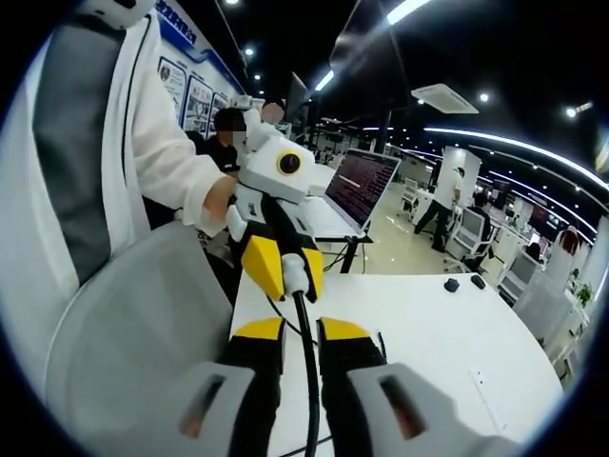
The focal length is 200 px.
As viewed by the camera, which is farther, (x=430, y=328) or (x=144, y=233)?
(x=430, y=328)

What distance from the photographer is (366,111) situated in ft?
1.647

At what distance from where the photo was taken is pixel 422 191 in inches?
150.02

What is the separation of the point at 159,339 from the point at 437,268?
304.6 centimetres

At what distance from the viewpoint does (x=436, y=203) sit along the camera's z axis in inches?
120.92

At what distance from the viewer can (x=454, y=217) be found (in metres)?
2.772

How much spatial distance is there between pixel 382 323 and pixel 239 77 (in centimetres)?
445.2

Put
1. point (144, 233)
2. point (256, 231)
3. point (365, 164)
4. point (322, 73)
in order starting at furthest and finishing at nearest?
point (322, 73) → point (365, 164) → point (144, 233) → point (256, 231)

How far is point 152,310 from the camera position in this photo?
20.8 cm

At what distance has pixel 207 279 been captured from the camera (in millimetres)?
364

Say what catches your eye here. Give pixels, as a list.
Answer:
- black cable [311, 372]

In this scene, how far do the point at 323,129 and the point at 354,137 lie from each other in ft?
2.722

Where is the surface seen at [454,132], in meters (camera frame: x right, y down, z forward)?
(3.717, -2.425, 3.504)

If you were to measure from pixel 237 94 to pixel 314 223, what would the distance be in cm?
412.1

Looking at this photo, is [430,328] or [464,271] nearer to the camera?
[430,328]

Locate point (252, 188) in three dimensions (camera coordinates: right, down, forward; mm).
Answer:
(-52, -42, 195)

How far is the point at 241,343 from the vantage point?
0.248 feet

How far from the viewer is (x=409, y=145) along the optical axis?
4.883 m
